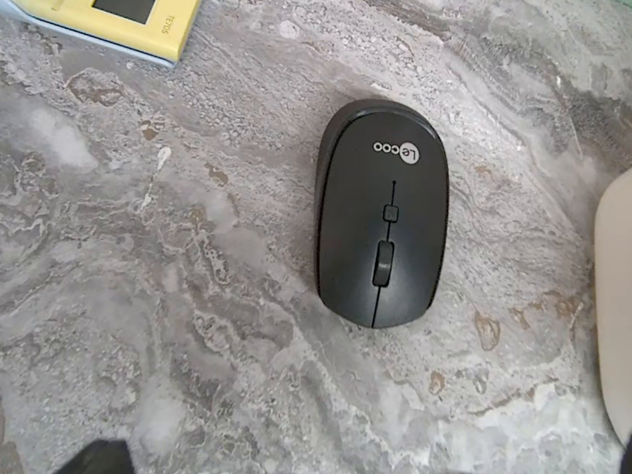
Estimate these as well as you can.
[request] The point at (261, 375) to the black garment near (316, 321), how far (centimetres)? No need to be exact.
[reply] no black garment visible
